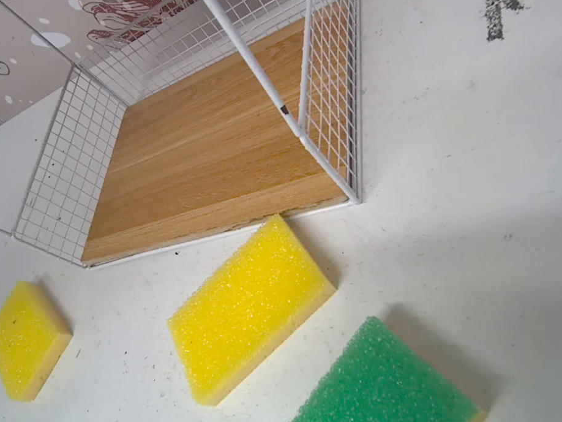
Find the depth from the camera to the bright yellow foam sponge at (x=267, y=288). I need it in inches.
Approximately 10.8 inches.
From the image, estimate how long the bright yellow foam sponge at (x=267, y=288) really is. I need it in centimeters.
Approximately 11.2 centimeters.
